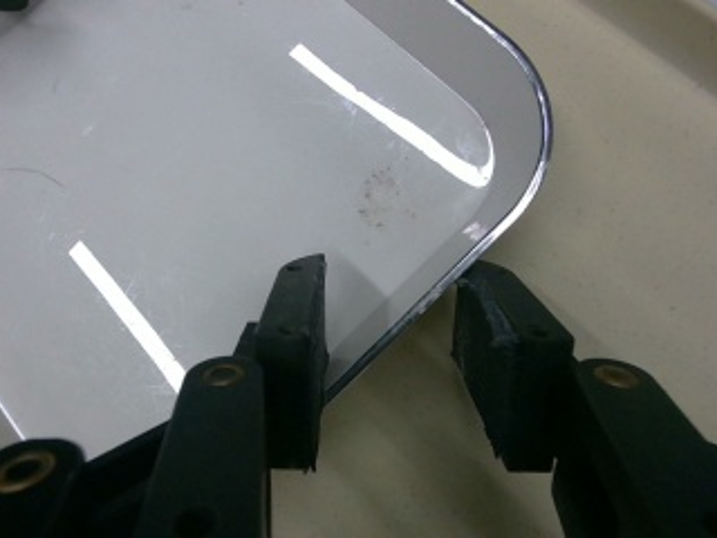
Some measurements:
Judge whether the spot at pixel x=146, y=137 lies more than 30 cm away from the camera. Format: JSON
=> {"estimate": false}
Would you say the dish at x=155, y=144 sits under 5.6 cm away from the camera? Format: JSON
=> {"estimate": false}
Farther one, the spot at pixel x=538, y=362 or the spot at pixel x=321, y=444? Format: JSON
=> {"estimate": "spot at pixel x=321, y=444"}
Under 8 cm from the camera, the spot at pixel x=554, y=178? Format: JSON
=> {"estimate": false}
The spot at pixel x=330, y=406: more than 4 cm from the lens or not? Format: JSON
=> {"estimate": true}
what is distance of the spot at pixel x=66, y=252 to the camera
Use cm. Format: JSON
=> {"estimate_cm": 12.3}
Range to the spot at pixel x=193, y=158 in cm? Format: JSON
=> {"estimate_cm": 12.5}
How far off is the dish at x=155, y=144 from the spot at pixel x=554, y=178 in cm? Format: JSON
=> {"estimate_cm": 10.1}
